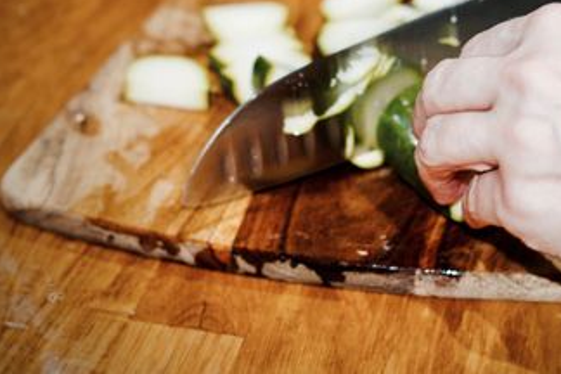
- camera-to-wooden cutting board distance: 552 mm
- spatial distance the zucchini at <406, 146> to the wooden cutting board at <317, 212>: 42 mm
